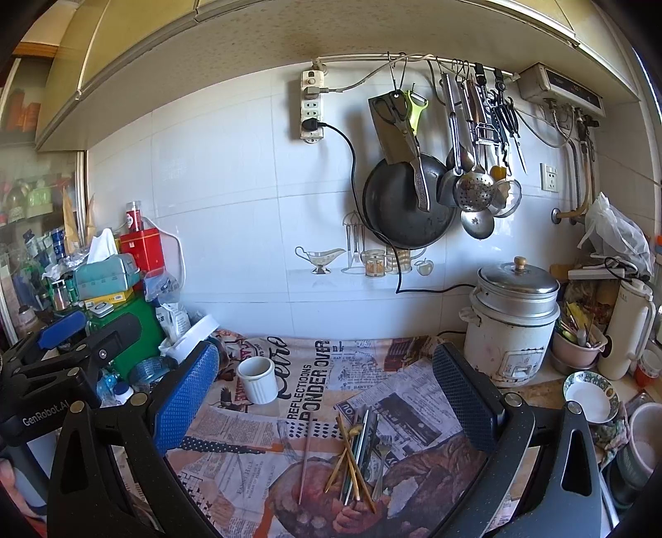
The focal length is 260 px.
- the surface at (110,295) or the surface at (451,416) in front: surface at (451,416)
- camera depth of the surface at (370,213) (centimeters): 57.6
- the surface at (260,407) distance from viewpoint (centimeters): 53.8
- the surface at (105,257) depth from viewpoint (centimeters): 55.1
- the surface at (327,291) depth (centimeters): 70.4
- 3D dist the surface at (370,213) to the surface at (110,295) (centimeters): 75.7
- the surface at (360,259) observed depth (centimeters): 66.7
